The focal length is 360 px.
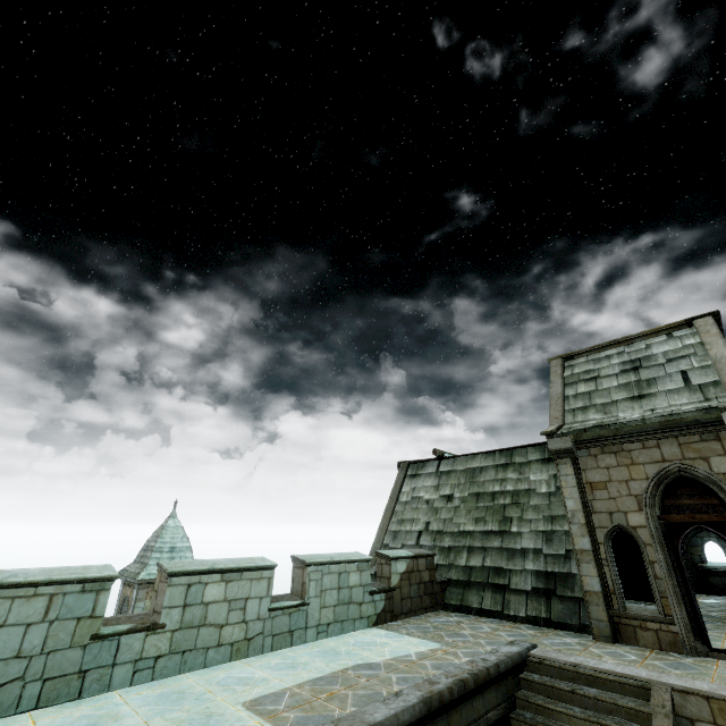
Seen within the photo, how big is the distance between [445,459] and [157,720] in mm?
13985

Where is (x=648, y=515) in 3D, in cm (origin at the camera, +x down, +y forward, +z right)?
(364, 866, 681)

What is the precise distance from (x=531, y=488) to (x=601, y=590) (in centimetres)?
456

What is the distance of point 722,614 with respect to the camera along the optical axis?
11383mm

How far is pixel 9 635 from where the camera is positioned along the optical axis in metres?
5.23

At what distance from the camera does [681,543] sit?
8.27 metres

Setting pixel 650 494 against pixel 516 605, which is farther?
pixel 516 605

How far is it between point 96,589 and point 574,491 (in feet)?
35.4

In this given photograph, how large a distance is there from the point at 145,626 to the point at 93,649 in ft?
2.43

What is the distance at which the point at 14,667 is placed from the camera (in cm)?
517

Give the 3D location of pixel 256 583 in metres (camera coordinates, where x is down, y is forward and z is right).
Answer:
(4.81, 7.92, -2.31)

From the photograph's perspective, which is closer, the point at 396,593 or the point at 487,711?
the point at 487,711

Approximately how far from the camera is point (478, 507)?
14016mm

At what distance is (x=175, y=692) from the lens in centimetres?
579

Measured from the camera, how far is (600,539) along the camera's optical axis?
9.20 metres

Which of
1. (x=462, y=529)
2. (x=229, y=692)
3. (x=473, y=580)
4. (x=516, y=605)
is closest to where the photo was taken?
(x=229, y=692)

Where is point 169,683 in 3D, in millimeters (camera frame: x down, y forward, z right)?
(5411, 6129, -3266)

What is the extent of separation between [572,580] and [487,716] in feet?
17.5

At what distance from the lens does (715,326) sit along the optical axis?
33.7 feet

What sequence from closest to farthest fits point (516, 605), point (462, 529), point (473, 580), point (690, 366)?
point (690, 366) < point (516, 605) < point (473, 580) < point (462, 529)

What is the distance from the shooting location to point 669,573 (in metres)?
8.13

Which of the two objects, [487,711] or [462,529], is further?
[462,529]

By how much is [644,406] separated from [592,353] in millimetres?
3230
